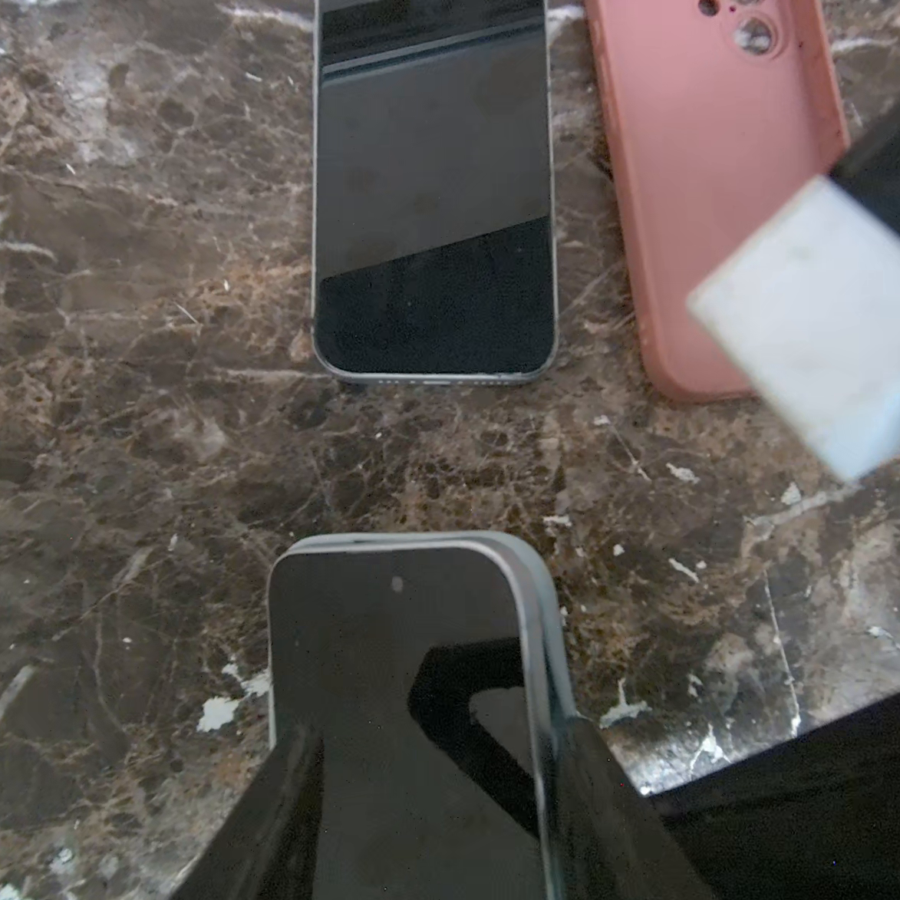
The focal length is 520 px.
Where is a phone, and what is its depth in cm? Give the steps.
Position in the image: (433, 155)
Edge pixels: (314, 191), (552, 191)
Size in the image = 552 - 314 = 238 px
Real size ≈ 7.1 cm
Depth = focal length · real size / size in the image = 520 · 7.1 / 238 = 15.5 cm
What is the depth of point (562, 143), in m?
0.167
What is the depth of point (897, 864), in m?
0.060
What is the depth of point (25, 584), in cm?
13.6
